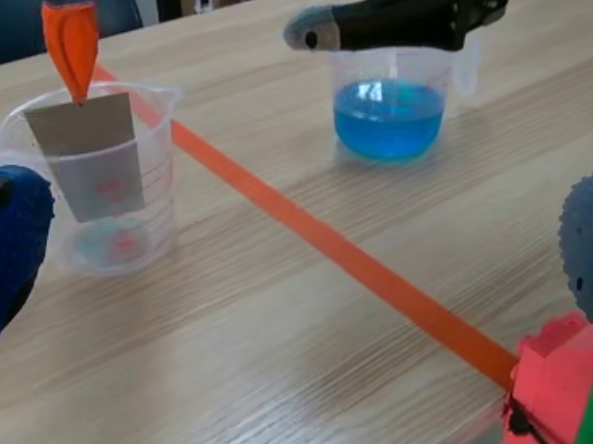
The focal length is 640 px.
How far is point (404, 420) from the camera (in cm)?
26.7
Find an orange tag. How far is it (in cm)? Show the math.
Position in the image: (70, 26)
Opposite edges: (48, 53), (95, 52)
Size in pixels = √((95 - 48)² + (53 - 52)²) = 47 px
Physical size ≈ 1.6 cm
Distance = focal length · physical size / size in pixels = 640 · 1.6 / 47 = 21.8 cm
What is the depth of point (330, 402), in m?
0.278
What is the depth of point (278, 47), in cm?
67.1
